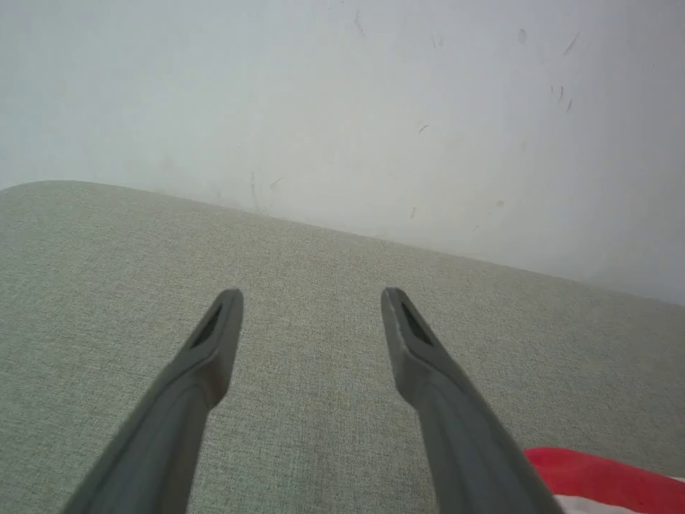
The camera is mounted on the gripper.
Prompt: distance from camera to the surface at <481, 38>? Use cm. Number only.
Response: 43.3

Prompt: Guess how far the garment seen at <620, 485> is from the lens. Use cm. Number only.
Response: 19.1

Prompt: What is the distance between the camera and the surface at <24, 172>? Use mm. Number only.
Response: 574

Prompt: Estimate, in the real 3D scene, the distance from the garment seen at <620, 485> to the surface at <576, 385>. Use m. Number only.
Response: 0.104

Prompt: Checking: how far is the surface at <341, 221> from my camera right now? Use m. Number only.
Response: 0.590

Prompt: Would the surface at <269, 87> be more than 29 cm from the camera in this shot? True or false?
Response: True.

